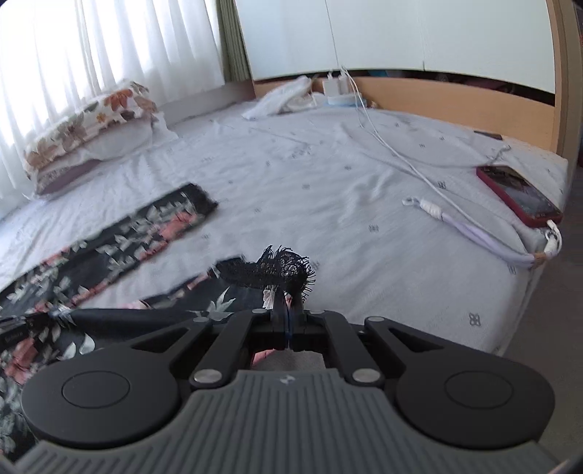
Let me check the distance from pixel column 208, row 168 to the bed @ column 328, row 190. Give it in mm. 345 millimeters
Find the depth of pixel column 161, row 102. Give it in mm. 1408 millimeters
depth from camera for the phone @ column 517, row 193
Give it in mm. 274 millimeters
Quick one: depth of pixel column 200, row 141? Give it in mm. 904 millimeters
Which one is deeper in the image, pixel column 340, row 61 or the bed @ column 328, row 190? Pixel column 340, row 61
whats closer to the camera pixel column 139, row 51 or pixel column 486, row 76 Pixel column 486, row 76
